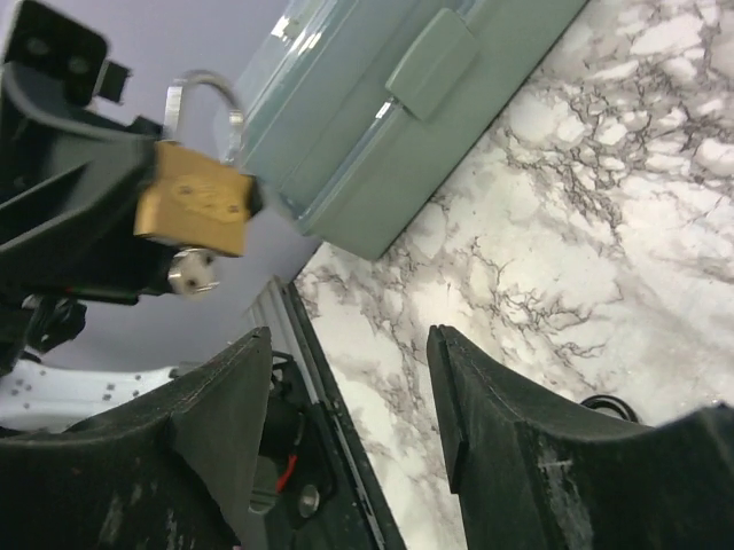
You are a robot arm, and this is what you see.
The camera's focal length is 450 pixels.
**camera to the padlock at x=192, y=206 distance pls
Use m.**
0.146

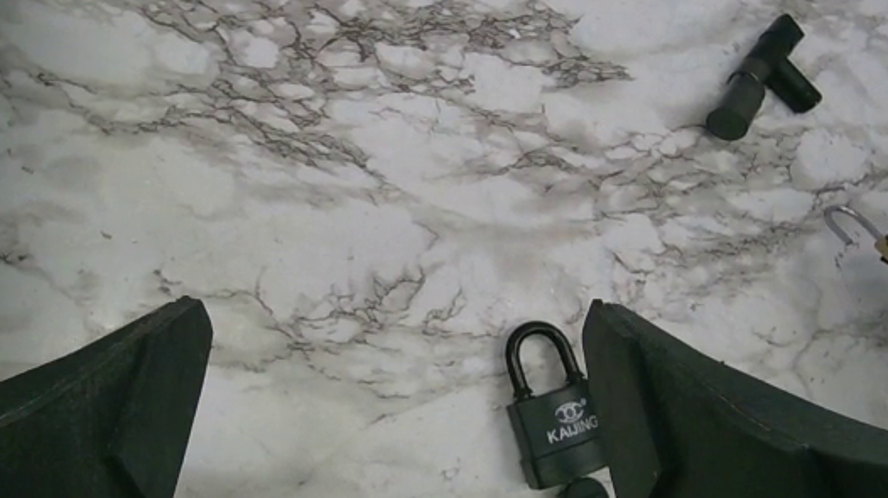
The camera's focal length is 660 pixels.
**camera to the padlock at x=557, y=429 distance pls
Use m.**
0.358

